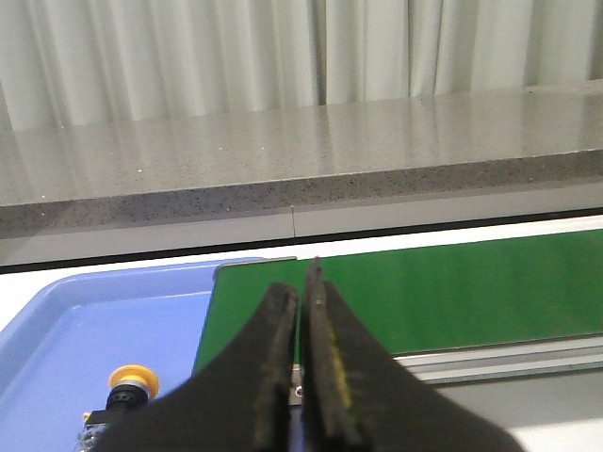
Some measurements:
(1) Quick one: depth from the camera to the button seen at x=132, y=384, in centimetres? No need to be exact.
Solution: 35 centimetres.
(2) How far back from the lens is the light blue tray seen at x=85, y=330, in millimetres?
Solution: 476 millimetres.
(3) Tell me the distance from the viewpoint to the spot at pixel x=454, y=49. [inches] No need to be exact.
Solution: 45 inches.
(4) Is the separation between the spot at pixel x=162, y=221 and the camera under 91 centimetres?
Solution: Yes.
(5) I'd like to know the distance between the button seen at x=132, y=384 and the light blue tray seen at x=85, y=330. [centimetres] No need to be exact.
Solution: 16 centimetres.
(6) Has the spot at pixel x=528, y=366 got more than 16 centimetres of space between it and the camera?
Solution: Yes.
